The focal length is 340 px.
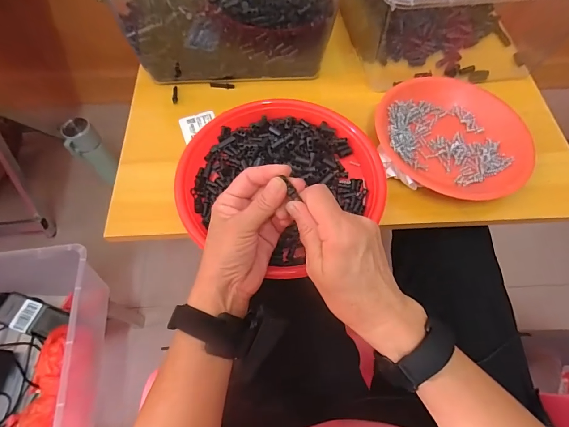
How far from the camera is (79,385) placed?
498mm

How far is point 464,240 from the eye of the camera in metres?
0.475

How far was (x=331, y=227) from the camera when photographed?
0.264 meters

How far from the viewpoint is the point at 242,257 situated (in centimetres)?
28.8

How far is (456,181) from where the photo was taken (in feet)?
1.396

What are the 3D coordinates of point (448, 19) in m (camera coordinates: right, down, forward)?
(0.266, -0.313, 0.554)

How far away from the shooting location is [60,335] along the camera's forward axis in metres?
0.523

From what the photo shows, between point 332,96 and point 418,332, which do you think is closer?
point 418,332

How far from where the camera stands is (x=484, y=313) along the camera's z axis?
438 mm

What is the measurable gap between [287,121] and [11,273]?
2.368 feet

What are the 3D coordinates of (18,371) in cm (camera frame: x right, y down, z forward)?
(-46.0, 27.4, 59.2)

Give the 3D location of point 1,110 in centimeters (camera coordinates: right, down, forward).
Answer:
(-87.2, -31.8, 105.4)

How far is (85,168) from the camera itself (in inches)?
43.49

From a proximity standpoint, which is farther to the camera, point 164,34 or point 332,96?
point 332,96

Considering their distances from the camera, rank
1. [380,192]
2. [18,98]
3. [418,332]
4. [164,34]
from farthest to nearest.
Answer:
1. [18,98]
2. [164,34]
3. [380,192]
4. [418,332]

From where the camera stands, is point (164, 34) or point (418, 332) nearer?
point (418, 332)

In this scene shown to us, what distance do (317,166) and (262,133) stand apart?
93mm

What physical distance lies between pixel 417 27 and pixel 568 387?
0.619 meters

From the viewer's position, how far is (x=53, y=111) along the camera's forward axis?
1261mm

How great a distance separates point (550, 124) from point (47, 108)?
1462 millimetres

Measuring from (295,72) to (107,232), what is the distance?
1.085ft

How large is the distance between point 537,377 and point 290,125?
2.106ft

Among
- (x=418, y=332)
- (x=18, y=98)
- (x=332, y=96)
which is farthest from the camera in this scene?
(x=18, y=98)
